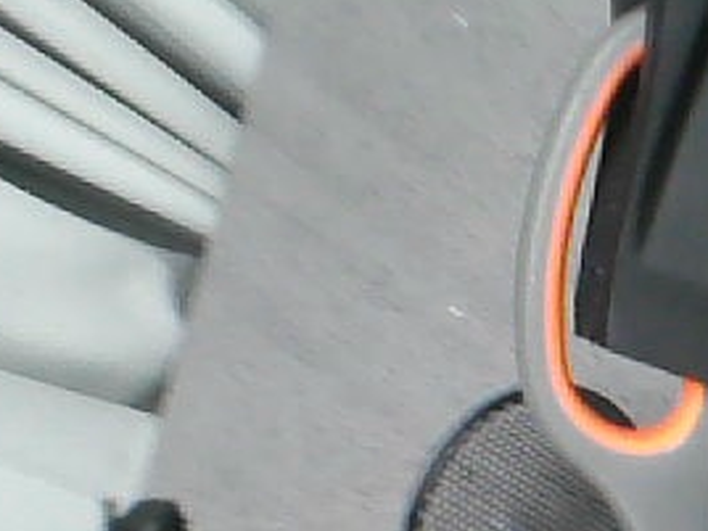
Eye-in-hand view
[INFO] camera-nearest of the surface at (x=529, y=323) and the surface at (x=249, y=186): surface at (x=529, y=323)
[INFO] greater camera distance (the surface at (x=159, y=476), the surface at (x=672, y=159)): surface at (x=159, y=476)
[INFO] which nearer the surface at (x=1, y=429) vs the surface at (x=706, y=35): surface at (x=706, y=35)
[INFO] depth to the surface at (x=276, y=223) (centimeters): 70
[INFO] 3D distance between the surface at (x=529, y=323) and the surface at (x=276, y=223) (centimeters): 52
